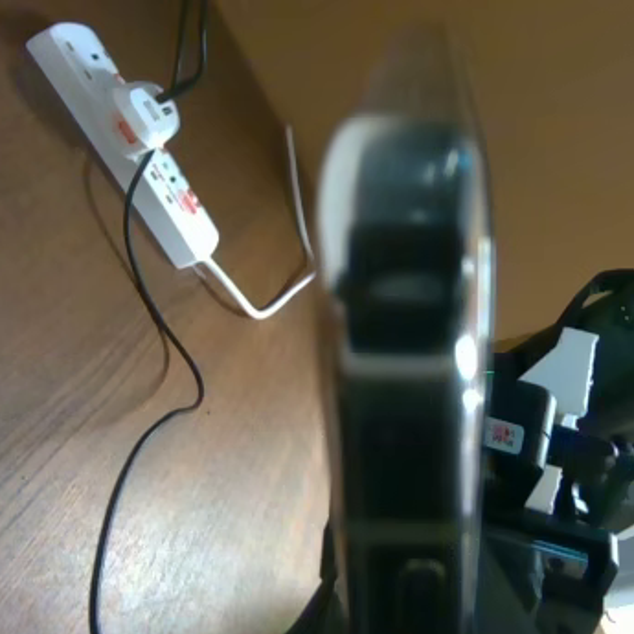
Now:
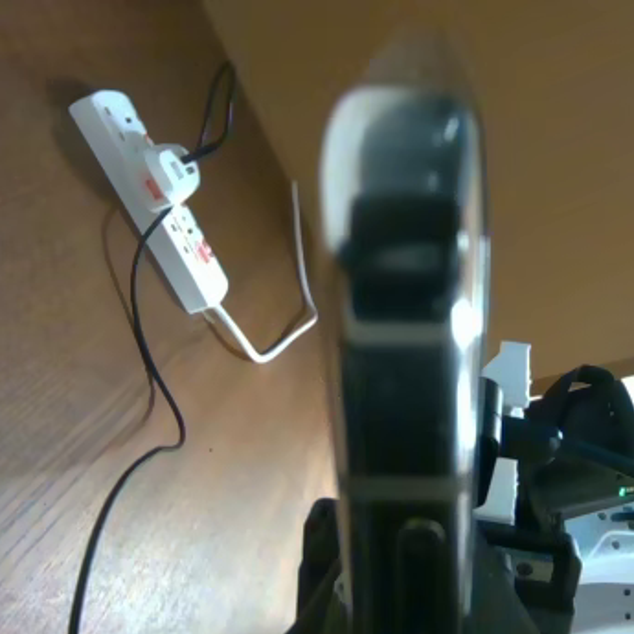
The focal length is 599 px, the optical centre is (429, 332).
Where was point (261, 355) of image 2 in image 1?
[260, 311]
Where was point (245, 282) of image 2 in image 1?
[239, 233]
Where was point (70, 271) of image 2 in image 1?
[39, 225]
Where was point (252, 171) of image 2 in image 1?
[242, 115]
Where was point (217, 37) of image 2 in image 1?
out of view
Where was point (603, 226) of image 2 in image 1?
[620, 161]
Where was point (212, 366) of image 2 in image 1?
[206, 324]
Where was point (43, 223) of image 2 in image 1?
[3, 172]
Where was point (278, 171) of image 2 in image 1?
[271, 115]
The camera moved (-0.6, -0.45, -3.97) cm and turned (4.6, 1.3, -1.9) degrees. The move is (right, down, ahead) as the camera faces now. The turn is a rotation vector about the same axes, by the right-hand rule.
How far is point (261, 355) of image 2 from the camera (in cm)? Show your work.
Match in image 1: (260, 311)
Lens distortion: small
With the camera's turn undone = (260, 311) rotated by (-4.6, -1.3, 1.9) degrees = (245, 353)
Disparity in x = 245 - 261 = -16 px
Pixels from centre = 245 - 429 = -184 px
Depth = (focal length * move right - pixels from centre * move ahead) / disparity = (599 * (-0.6) - (-184) * (-3.97)) / (-16) = (-359.4 - 730.48) / (-16) = -1089.88 / (-16) = 68.1 cm
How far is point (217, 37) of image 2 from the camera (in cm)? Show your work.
Match in image 1: out of view, so can't triangulate
Depth ≈ 84.5 cm
